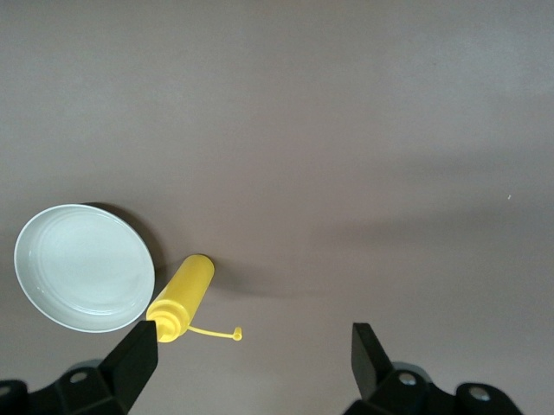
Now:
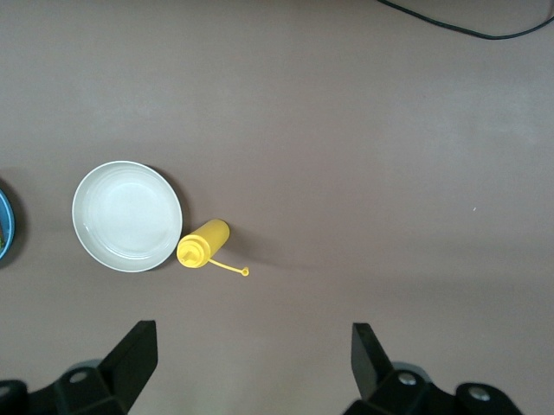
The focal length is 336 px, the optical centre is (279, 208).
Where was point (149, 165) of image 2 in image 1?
[99, 203]
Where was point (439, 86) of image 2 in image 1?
[452, 46]
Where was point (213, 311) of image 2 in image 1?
[211, 356]
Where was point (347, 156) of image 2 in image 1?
[344, 154]
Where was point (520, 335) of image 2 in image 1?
out of view
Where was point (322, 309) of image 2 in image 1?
[338, 337]
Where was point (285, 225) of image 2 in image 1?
[279, 249]
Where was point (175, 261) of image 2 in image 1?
hidden
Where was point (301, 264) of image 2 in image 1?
[306, 291]
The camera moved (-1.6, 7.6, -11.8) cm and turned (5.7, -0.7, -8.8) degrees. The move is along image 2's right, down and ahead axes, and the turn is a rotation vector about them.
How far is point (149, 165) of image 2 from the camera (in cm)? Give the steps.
Same point in image 1: (99, 203)
Lens distortion: small
Corrected for the turn = (99, 203) rotated by (-5.7, 0.7, 8.8) degrees = (105, 209)
Shift in x = 105 − 149 = -44 px
Pixels from centre = 105 − 279 = -174 px
Depth = (focal length × move right − pixels from centre × move ahead) ÷ shift = (336 × (-1.6) − (-174) × (-11.8)) ÷ (-44) = (-537.6 − 2053.2) ÷ (-44) = -2590.8 ÷ (-44) = 58.9 cm
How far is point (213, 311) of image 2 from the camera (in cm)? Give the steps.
Same point in image 1: (211, 356)
Lens distortion: small
Corrected for the turn = (211, 356) rotated by (-5.7, 0.7, 8.8) degrees = (187, 385)
Shift in y = 385 − 311 = 74 px
Pixels from centre = 385 − 208 = 177 px
Depth = (focal length × move down − pixels from centre × move ahead) ÷ shift = (336 × 7.6 − 177 × (-11.8)) ÷ 74 = (2553.6 − (-2088.6)) ÷ 74 = 4642.2 ÷ 74 = 62.7 cm
